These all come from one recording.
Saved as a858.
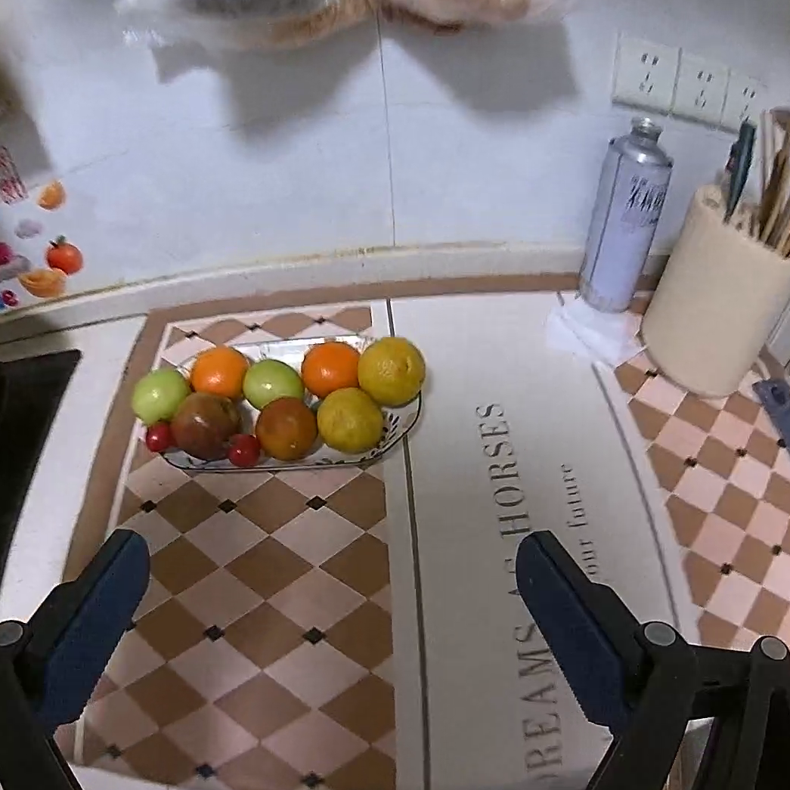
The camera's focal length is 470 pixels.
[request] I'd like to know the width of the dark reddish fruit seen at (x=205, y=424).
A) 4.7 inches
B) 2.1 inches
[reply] B
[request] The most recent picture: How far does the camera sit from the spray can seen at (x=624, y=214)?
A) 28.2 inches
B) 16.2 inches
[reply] B
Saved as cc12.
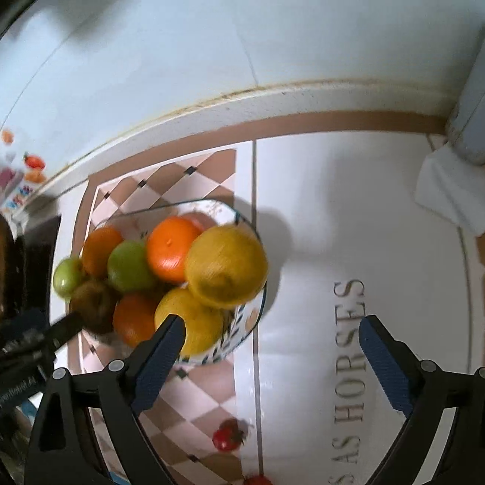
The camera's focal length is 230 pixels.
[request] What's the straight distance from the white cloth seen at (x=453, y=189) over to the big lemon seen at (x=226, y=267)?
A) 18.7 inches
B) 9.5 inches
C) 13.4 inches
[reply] B
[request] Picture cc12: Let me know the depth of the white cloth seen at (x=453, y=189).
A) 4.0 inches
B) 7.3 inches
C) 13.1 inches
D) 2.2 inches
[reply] B
